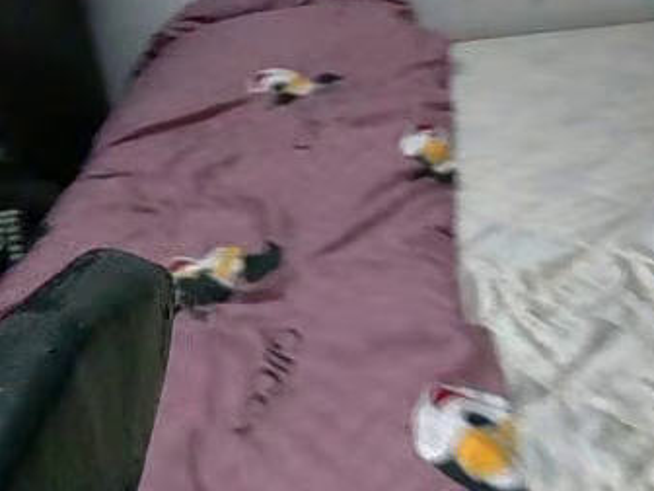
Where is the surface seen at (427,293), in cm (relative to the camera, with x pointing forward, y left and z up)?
(65.4, -8.3, -3.9)

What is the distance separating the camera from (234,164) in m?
0.935

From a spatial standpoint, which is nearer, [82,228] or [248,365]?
[248,365]

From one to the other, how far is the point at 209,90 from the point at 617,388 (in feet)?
2.423

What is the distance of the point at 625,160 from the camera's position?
34.21 inches

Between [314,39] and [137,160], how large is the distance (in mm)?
362

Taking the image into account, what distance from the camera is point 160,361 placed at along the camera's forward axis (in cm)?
10.0

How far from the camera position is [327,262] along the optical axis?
0.724 meters

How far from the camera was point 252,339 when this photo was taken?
2.046 feet

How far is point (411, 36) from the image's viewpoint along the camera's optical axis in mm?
1184

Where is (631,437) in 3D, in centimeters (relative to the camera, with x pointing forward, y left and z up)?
(52.4, -20.4, -12.9)

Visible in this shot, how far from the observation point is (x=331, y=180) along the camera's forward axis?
861 millimetres

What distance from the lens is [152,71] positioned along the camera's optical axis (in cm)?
121.7

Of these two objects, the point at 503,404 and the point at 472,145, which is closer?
the point at 503,404

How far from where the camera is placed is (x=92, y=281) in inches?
3.20

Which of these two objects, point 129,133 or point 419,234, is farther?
point 129,133

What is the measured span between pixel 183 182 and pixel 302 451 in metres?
0.469

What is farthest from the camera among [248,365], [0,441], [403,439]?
[248,365]

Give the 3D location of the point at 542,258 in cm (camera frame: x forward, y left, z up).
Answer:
(72.9, -20.0, -1.2)

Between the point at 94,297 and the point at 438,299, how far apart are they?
578 mm

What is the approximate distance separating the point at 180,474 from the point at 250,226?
0.321 metres

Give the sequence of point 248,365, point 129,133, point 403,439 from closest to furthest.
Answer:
point 403,439 → point 248,365 → point 129,133

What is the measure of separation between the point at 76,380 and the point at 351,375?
0.515 meters
